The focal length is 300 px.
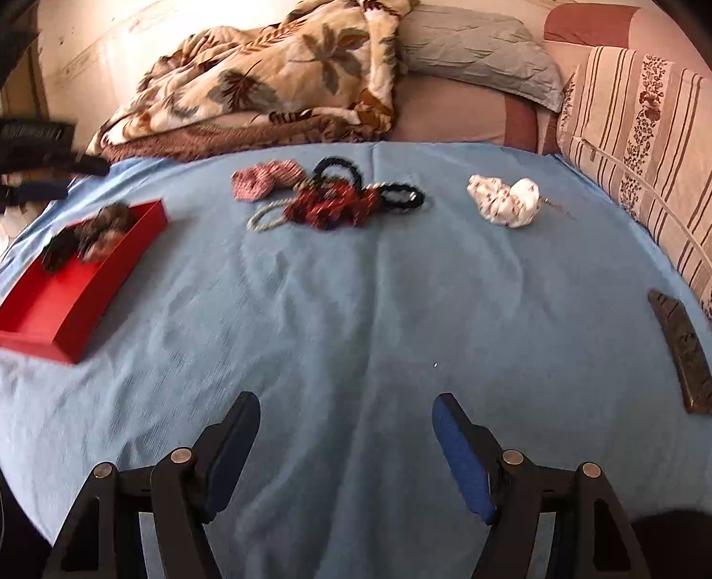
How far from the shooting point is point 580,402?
5.73 inches

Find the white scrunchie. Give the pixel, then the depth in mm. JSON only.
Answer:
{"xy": [505, 200], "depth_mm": 266}

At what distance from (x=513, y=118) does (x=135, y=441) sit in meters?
0.786

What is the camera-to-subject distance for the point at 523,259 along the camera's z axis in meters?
0.252

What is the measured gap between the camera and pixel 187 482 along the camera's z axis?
0.055 meters

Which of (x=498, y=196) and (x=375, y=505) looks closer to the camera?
(x=375, y=505)

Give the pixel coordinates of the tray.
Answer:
(63,303)

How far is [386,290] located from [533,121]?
24.78 inches

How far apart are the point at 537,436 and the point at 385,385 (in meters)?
0.101

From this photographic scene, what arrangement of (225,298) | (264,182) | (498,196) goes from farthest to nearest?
(264,182) → (498,196) → (225,298)

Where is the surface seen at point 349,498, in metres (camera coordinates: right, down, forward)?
(-0.003, 0.101, 0.117)

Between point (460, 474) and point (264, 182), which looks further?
point (264, 182)

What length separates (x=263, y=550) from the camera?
94mm

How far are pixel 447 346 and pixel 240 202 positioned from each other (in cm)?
30.3

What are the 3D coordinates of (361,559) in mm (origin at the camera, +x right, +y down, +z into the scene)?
(4, 124, 94)

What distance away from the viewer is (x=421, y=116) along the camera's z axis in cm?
52.7

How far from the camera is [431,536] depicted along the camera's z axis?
0.332 feet

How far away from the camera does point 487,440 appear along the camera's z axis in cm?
7.5

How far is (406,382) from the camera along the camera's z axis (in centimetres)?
16.7
